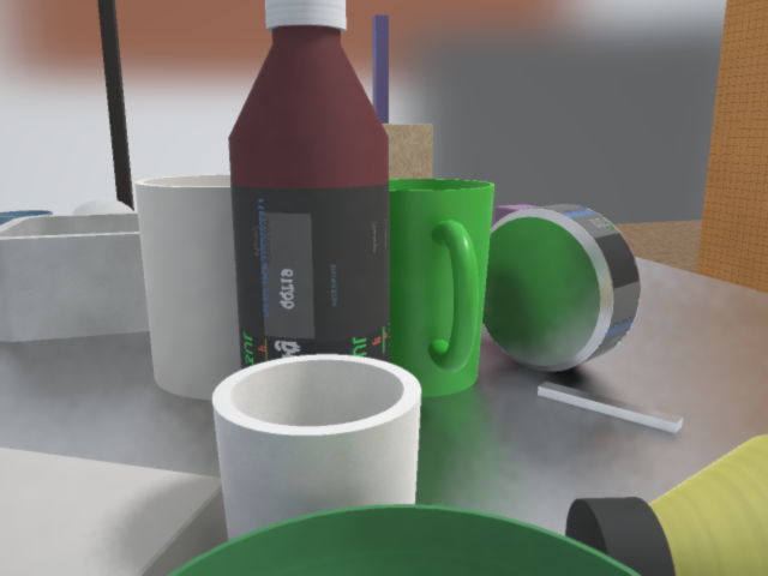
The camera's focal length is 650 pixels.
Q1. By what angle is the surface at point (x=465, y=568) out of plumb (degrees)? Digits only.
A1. 17

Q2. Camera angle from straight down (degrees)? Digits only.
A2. 77

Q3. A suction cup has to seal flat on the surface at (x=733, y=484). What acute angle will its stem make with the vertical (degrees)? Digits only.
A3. 27

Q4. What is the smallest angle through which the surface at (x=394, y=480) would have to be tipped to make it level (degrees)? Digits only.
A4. 88

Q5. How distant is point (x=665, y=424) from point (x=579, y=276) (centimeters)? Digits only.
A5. 8

